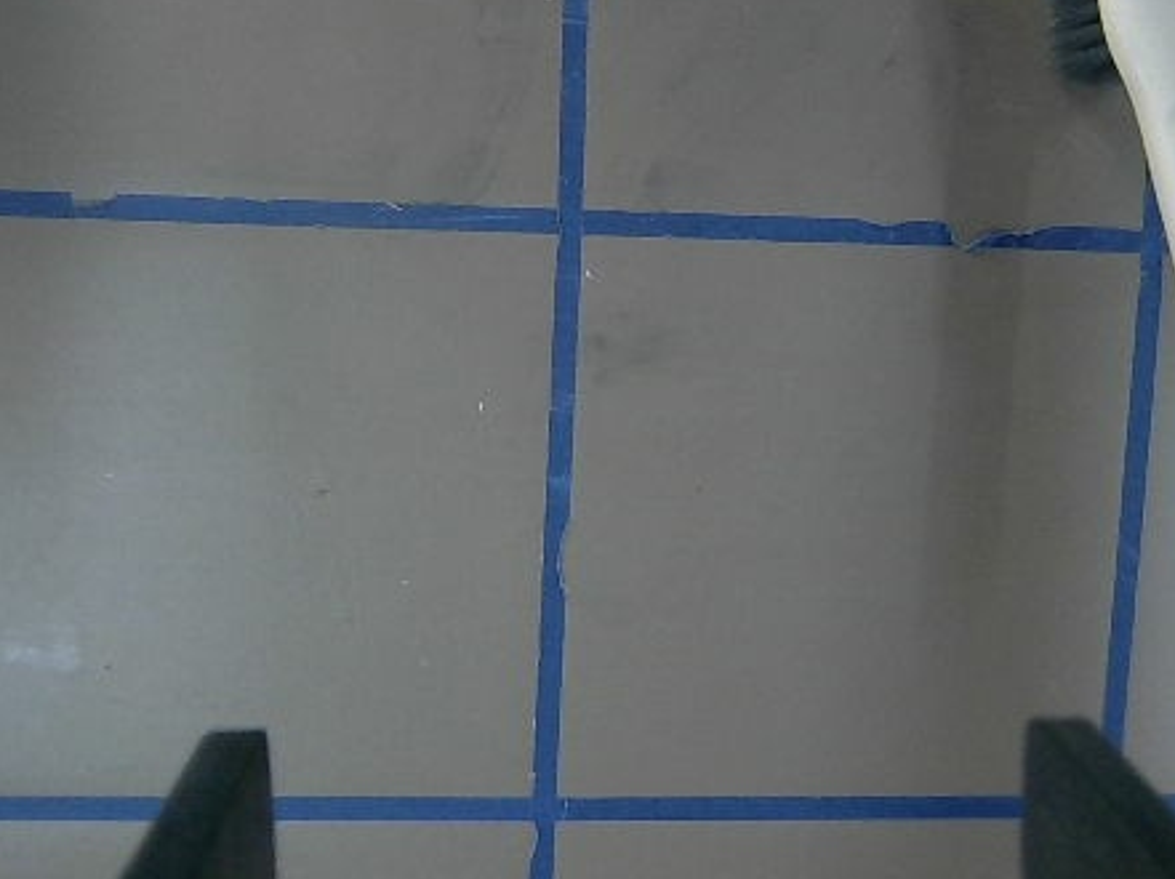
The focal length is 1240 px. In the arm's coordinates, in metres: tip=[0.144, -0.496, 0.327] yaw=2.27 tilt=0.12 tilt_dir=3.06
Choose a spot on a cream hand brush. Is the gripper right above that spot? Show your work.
Cream hand brush: at (1157, 14)
Spot straight below the gripper: (520, 437)
Offset right in the picture ≈ 0.224 m
Offset up in the picture ≈ 0.150 m
Picture right, in the arm's axes = (cos(yaw), sin(yaw)) = (cos(2.27), sin(2.27)) = (-0.644, 0.765)
Picture up, in the arm's axes = (-sin(yaw), cos(yaw)) = (-0.765, -0.644)
Move = offset right * picture right + offset up * picture up = 0.224 * (-0.644, 0.765) + 0.150 * (-0.765, -0.644) = (-0.259, 0.075) m
Target = tip + move = (0.144, -0.496) + (-0.259, 0.075) = (-0.115, -0.421) m
Length of the move = sqrt((-0.259)^2 + 0.075^2) = 0.270 m
Lined up (within 0.02 m)? 0.270 >= 0.02, so no
